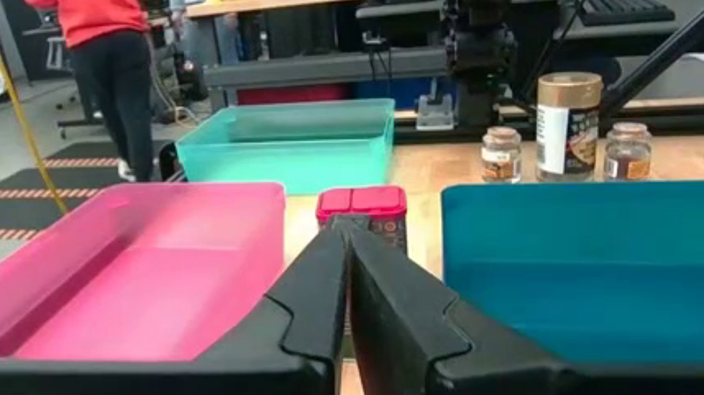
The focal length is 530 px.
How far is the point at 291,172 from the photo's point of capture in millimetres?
617

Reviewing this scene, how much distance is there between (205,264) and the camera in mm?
487

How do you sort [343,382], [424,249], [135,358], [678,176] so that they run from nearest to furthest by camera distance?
[343,382], [135,358], [424,249], [678,176]

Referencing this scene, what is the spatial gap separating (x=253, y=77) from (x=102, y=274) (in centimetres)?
211.4

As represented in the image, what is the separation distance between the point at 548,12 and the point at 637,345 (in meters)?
0.957

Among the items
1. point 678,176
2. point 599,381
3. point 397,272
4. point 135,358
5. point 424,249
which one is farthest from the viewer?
point 678,176

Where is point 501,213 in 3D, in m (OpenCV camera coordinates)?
(0.118, 0.013, 0.445)

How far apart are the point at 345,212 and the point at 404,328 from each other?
316mm

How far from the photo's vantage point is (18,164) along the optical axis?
12.152 feet

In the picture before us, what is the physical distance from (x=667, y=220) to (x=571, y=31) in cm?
85.6

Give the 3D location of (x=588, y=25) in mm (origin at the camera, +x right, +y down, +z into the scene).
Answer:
(497, -367, 1164)

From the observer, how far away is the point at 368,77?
241.0cm

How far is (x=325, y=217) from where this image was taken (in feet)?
1.272

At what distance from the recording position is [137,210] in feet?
1.687

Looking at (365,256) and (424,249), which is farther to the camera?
(424,249)

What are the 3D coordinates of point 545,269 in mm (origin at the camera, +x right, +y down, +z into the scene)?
(152, 57, 446)

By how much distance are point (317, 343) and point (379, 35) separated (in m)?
1.355

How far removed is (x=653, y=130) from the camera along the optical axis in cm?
71.8

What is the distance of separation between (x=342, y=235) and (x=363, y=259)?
13 millimetres

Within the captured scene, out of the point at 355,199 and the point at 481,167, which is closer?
the point at 355,199

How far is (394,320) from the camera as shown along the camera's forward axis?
7.4 cm

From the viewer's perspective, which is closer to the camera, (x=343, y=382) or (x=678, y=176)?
(x=343, y=382)

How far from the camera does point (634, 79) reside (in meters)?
0.698
